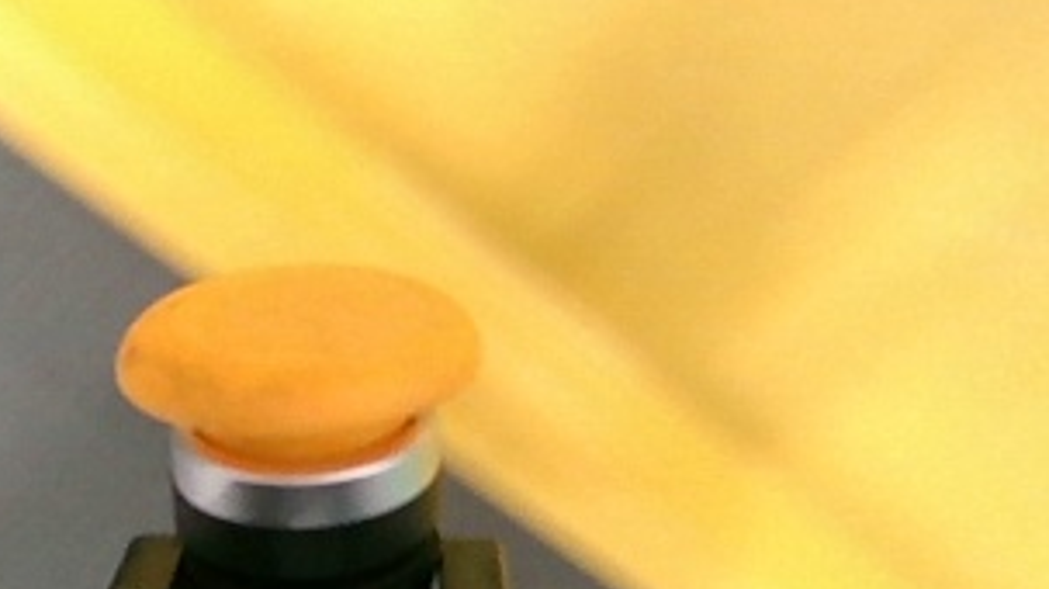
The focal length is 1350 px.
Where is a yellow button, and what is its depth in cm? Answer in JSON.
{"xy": [289, 365], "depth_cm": 14.0}
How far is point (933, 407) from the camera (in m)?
0.26
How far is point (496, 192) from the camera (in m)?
0.24
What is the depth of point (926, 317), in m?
0.25
